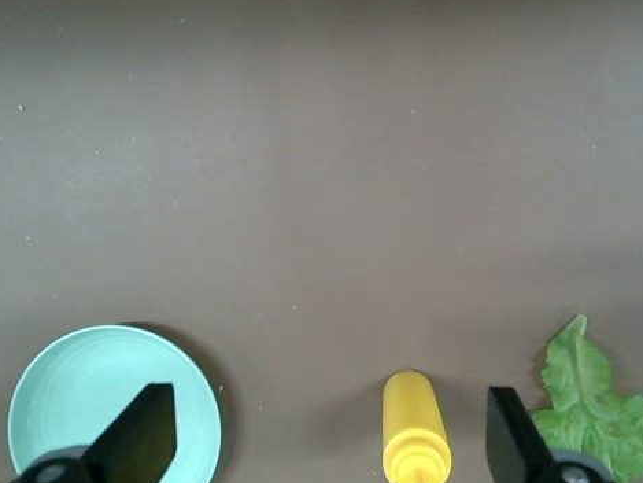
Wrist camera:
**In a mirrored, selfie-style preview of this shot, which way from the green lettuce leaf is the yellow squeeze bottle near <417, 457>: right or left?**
right

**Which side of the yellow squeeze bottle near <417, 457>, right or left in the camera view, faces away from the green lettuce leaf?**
left

